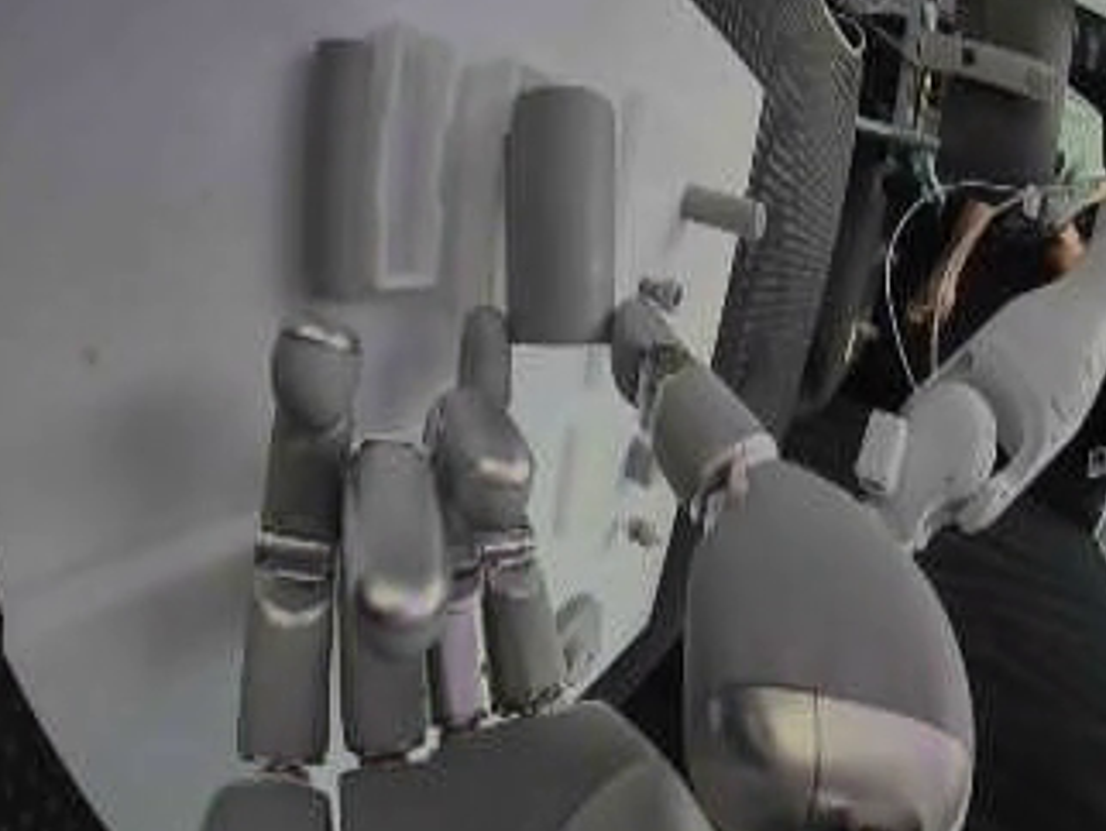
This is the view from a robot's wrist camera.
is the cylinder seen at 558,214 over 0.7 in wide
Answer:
Yes.
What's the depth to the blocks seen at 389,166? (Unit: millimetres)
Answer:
About 105 mm.
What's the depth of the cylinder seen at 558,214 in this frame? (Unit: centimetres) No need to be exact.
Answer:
About 12 cm.
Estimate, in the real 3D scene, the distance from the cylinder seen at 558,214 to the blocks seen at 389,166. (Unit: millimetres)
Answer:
About 47 mm.
